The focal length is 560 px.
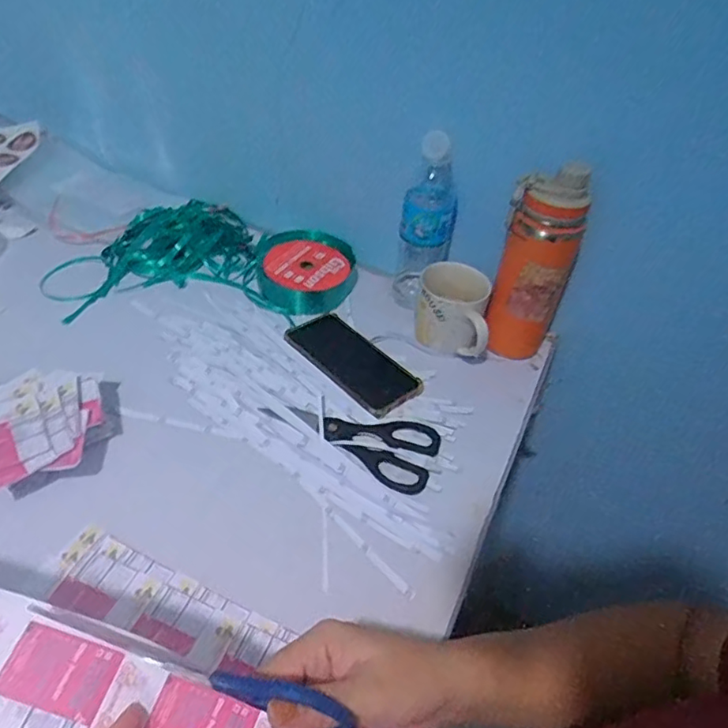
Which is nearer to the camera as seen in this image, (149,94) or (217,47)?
(217,47)

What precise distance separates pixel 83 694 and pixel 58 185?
865mm

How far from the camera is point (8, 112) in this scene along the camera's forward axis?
100.7 centimetres

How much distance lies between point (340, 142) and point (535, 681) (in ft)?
2.15

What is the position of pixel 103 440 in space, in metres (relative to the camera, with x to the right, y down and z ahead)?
(-0.259, 0.076, 0.561)

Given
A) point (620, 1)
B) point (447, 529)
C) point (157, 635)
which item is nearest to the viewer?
point (620, 1)

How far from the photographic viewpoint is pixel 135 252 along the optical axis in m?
0.79

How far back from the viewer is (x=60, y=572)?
465mm

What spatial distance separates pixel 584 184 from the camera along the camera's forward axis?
0.56 m

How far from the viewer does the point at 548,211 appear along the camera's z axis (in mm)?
582

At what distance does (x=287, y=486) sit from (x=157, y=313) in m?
0.32

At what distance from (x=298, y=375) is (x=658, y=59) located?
1.461 ft

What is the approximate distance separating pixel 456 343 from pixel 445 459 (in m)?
0.16

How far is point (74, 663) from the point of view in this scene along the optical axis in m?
0.28

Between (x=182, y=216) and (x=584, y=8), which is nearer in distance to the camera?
(x=584, y=8)

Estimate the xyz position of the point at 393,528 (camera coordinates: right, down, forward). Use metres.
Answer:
(0.028, 0.153, 0.523)

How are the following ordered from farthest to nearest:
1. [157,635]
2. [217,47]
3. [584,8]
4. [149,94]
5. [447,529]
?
[149,94], [217,47], [447,529], [157,635], [584,8]

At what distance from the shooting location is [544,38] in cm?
40.7

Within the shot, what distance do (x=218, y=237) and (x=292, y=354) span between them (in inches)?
10.53

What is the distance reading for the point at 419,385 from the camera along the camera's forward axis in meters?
0.65

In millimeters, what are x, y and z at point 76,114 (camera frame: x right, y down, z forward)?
(-489, -425, 956)

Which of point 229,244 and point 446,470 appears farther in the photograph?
point 229,244

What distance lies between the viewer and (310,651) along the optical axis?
323mm
